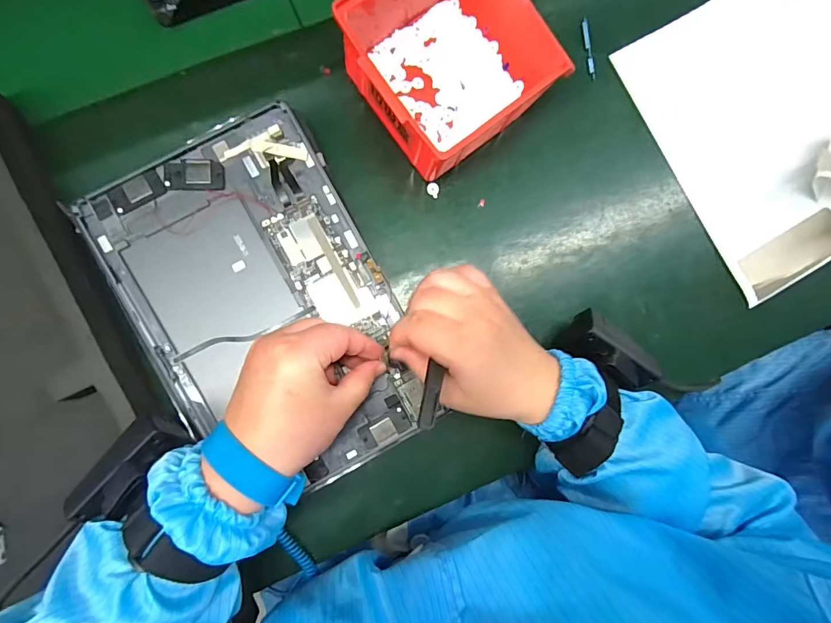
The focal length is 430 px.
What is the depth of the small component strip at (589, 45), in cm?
35.6
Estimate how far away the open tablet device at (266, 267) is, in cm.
30.9
